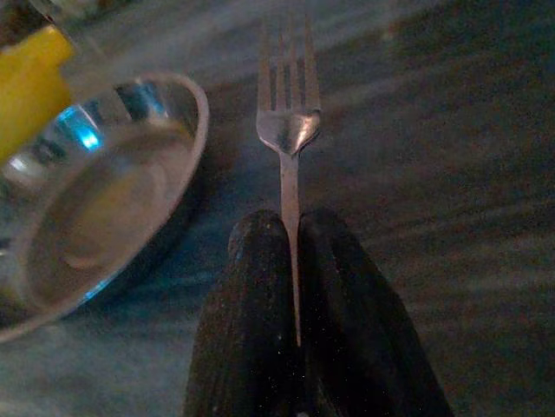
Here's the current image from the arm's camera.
Are the camera and the spot at pixel x=393, y=276 separated by more than 60 millimetres? Reply YES or NO. -> YES
Depth estimate for the spot at pixel x=480, y=149, please. Give it in millimeters. -> 126 millimetres
Give the depth of the spot at pixel x=89, y=33 relative to the camera. Give it in millimeters. -> 412 millimetres
